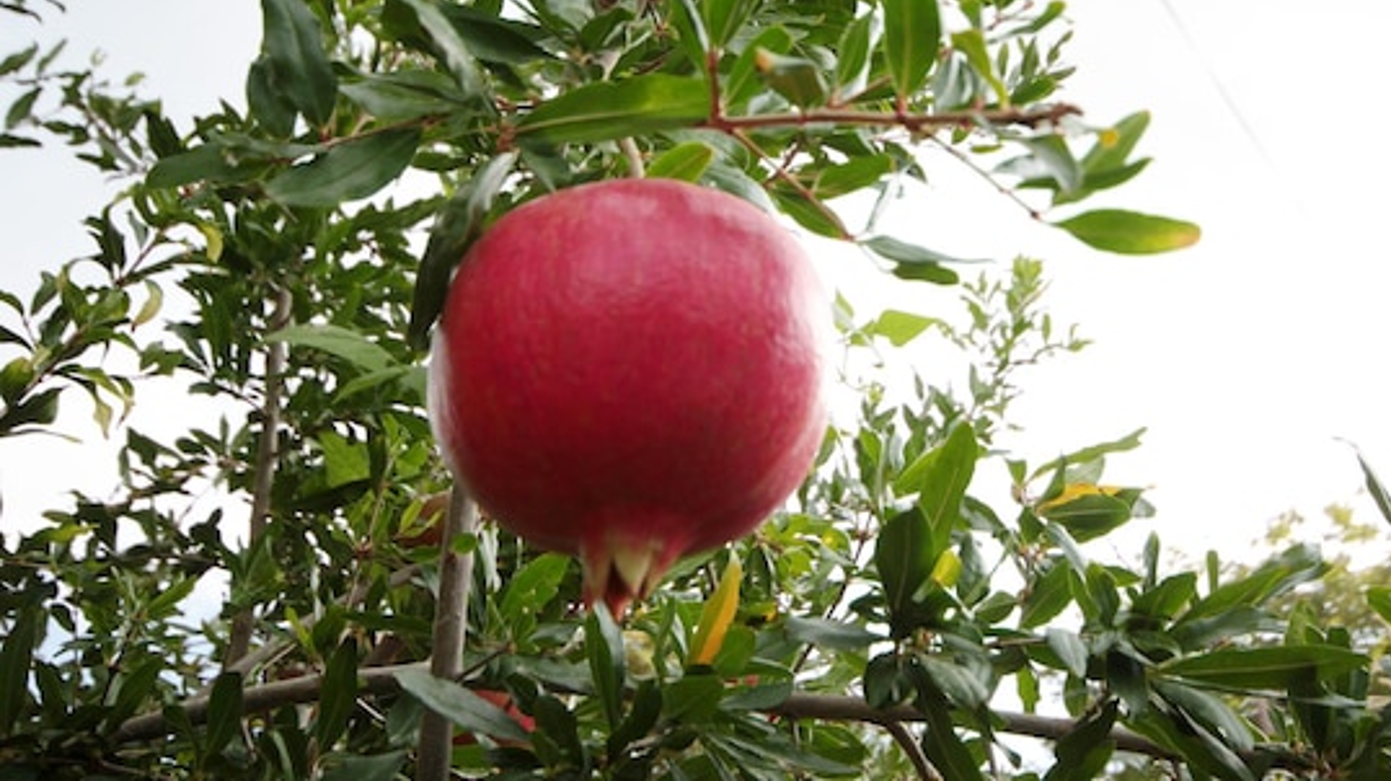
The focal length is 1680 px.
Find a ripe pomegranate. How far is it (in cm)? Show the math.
Pixel: (632, 376)
Endpoints: (508, 526), (761, 215)
Size in pixels = sqrt((761 - 508)^2 + (526 - 215)^2) = 401 px
Physical size: about 9.4 cm
Depth = focal length * physical size / size in pixels = 1680 * 9.4 / 401 = 39.4 cm
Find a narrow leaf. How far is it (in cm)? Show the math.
Pixel: (1265, 665)
Endpoints: (1162, 671), (1366, 660)
Size in pixels = sqrt((1366 - 1162)^2 + (671 - 660)^2) = 204 px
Physical size: about 6.2 cm
Depth = focal length * physical size / size in pixels = 1680 * 6.2 / 204 = 51.1 cm
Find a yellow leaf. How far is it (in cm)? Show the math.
Pixel: (717, 614)
Endpoints: (696, 663), (735, 554)
Size in pixels = sqrt((735 - 696)^2 + (663 - 554)^2) = 116 px
Physical size: about 3.7 cm
Depth = focal length * physical size / size in pixels = 1680 * 3.7 / 116 = 53.6 cm
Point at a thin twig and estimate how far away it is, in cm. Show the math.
Pixel: (265, 466)
Endpoints: (236, 665), (285, 285)
Size in pixels = sqrt((285 - 236)^2 + (665 - 285)^2) = 383 px
Physical size: about 17.8 cm
Depth = focal length * physical size / size in pixels = 1680 * 17.8 / 383 = 78.1 cm
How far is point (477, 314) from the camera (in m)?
0.401
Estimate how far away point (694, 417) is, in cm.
38.7
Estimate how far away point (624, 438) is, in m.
0.384
